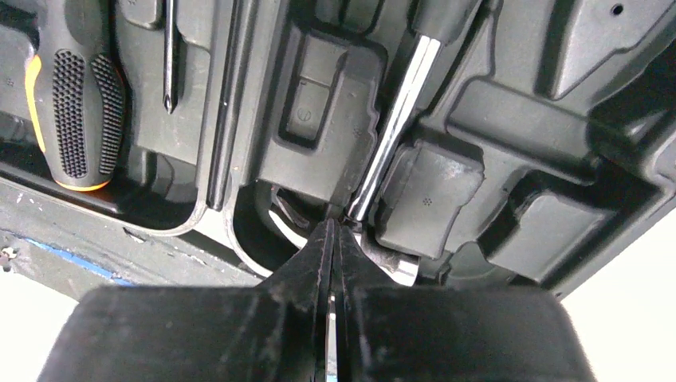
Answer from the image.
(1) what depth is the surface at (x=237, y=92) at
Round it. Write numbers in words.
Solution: Twelve centimetres.
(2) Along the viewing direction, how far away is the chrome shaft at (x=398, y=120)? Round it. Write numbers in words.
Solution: Twelve centimetres.
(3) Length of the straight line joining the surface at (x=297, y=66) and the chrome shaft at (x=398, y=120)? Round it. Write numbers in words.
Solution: Four centimetres.
